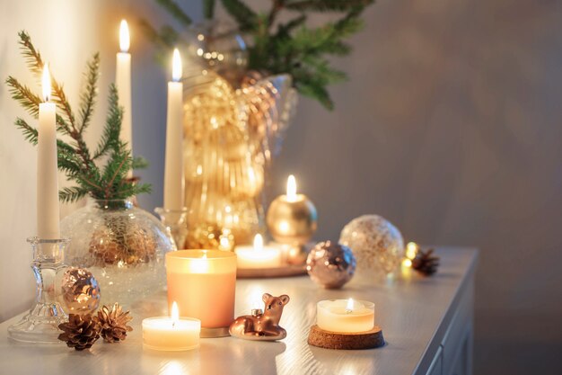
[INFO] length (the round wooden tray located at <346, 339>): 7 cm.
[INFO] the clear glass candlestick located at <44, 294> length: 10 cm.
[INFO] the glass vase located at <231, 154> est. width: 12 cm.
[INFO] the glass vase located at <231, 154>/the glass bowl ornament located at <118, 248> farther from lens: The glass vase.
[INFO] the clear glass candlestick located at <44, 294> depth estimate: 131 cm.
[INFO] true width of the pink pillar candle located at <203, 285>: 8 cm.
